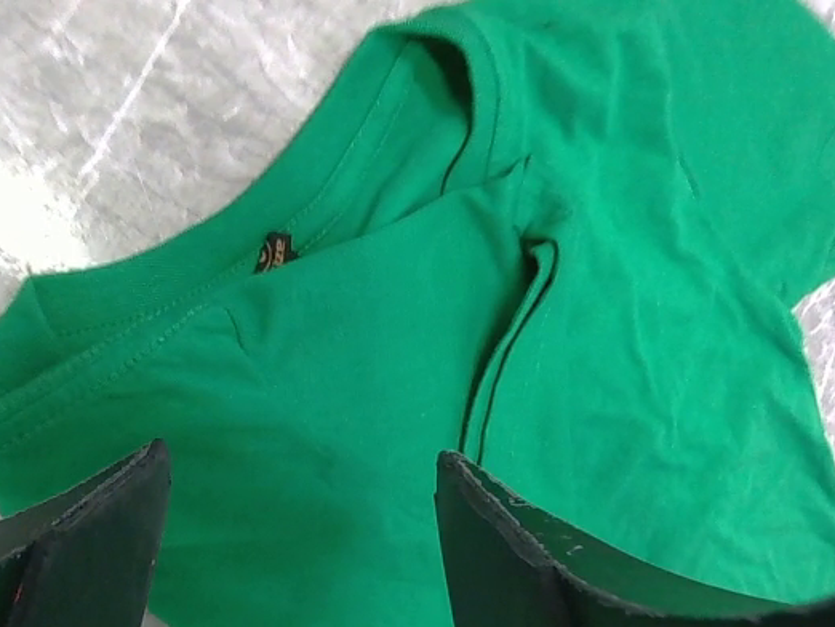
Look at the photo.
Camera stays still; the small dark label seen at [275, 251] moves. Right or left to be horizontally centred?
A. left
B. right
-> B.
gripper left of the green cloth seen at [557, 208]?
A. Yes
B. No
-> A.
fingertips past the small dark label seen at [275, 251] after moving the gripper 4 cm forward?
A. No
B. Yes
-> A.
